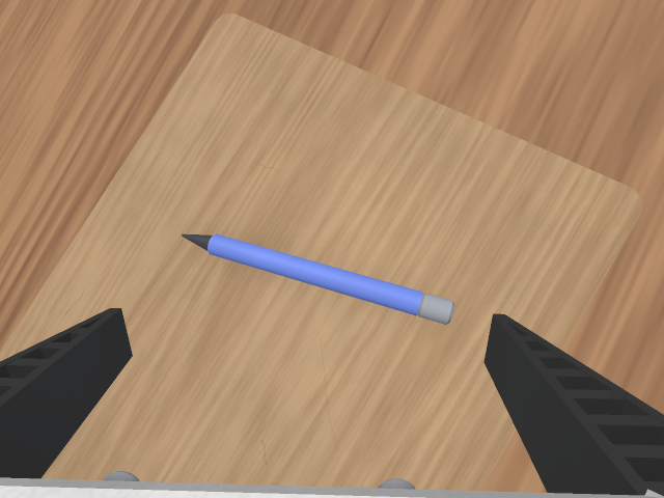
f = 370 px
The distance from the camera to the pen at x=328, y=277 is 6.4 inches.
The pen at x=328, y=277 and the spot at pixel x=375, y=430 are 2.6 inches apart.
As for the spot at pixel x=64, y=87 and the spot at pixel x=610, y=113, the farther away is the spot at pixel x=64, y=87.
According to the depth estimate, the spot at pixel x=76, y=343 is 3.4 inches from the camera.
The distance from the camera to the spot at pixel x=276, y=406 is 6.6 inches.
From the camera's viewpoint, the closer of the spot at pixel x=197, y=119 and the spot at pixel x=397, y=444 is the spot at pixel x=397, y=444.
